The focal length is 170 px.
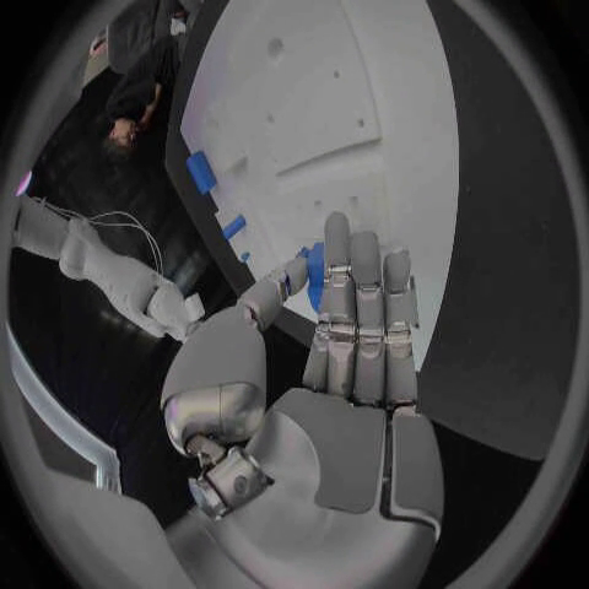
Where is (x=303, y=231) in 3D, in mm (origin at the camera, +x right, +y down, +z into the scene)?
(7, -58, 183)

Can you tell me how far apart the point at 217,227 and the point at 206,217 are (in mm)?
61

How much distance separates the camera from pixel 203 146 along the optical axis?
0.690ft

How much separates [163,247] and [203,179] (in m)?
0.732

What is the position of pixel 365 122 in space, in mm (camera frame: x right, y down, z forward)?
(43, -88, 77)

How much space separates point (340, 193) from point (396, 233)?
54 millimetres

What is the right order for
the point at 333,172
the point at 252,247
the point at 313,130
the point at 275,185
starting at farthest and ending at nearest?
the point at 252,247
the point at 275,185
the point at 333,172
the point at 313,130

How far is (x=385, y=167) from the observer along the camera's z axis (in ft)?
0.305

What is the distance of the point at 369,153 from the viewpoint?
0.310ft

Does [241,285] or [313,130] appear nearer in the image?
[313,130]

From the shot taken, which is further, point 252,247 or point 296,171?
point 252,247

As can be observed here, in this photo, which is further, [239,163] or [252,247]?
[252,247]

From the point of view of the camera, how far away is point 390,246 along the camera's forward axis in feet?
0.414

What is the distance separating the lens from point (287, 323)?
0.464 m

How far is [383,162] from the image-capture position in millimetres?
92

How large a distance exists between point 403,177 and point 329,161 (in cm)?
6.0

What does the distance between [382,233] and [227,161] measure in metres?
0.194

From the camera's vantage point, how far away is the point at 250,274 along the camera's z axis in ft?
1.383

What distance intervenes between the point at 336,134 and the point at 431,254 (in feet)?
0.339

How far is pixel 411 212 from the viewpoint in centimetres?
9.9

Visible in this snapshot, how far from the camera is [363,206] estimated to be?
0.116 metres

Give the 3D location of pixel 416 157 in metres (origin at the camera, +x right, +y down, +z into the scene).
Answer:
(0.078, -0.071, 0.075)

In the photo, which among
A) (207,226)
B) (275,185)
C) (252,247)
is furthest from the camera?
(207,226)
